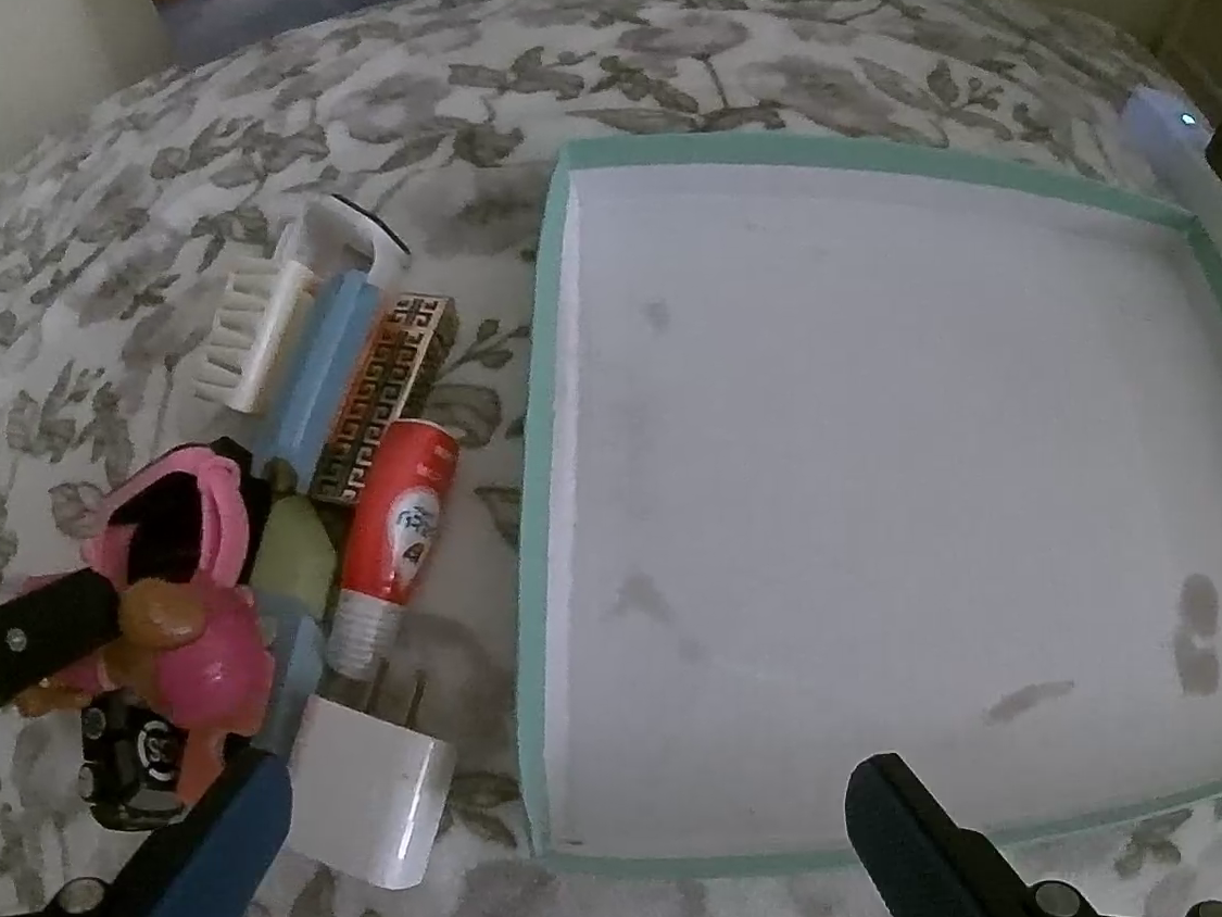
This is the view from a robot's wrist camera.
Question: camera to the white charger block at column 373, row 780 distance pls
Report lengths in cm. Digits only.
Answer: 15.7

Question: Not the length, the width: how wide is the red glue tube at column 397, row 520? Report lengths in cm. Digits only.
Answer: 2.3

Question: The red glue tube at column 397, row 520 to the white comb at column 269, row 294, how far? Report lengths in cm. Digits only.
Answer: 8.4

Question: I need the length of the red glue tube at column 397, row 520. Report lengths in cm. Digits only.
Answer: 7.6

